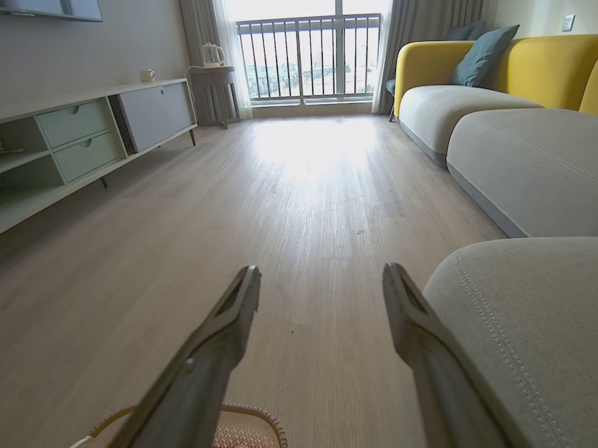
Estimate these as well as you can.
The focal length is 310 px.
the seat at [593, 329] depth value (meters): 0.3
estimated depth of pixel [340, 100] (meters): 3.6
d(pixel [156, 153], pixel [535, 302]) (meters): 2.7
